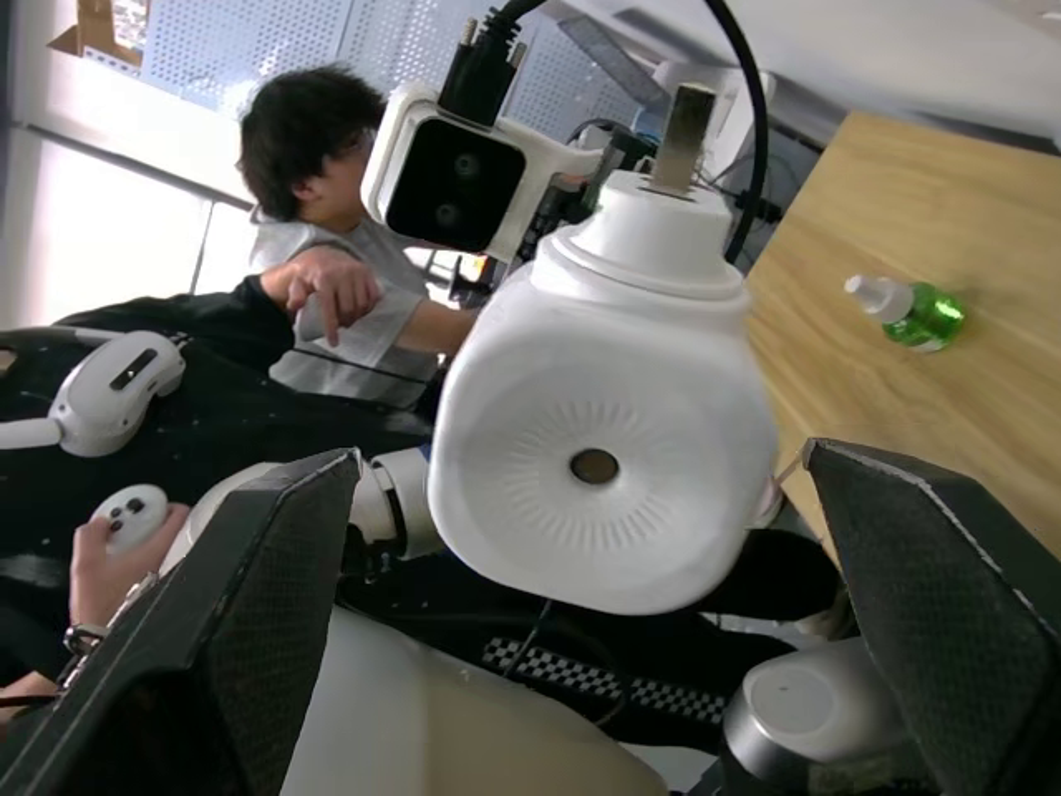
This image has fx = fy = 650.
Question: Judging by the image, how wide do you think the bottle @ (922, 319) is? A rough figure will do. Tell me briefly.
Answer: Just about 4 cm.

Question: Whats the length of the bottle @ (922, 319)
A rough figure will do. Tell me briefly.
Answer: It's 8 cm long.

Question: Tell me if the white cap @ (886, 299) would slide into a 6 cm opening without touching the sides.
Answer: Yes.

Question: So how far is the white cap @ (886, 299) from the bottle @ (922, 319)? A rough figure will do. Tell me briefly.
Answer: I get 3 cm.

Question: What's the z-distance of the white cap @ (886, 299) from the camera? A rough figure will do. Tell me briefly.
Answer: It's roughly 43 cm from the lens.

